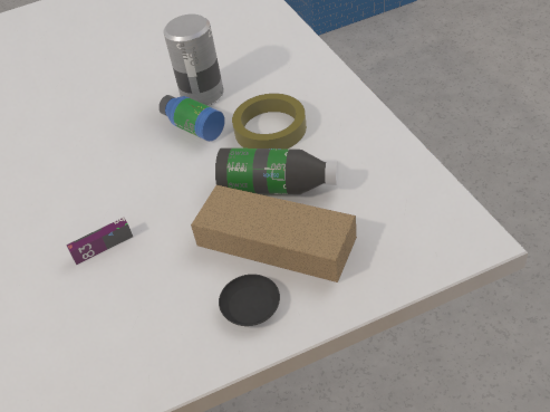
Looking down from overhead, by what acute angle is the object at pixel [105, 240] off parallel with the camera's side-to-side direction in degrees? ~31 deg
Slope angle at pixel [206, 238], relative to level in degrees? ~90 deg
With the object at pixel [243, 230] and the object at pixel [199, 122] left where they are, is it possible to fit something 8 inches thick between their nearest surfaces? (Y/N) N
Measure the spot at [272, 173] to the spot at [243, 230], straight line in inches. ~3 inches
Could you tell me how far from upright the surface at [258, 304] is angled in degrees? ~90 deg
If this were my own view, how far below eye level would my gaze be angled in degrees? ~46 deg
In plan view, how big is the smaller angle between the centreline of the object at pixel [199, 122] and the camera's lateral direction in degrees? ~39 deg
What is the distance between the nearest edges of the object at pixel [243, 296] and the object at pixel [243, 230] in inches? ~1 inch
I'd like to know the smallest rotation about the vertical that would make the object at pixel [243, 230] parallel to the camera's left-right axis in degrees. ~23 deg
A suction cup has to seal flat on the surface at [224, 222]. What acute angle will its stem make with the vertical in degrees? ~0 deg
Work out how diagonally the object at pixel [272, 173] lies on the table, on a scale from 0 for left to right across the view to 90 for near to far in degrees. ~9 deg
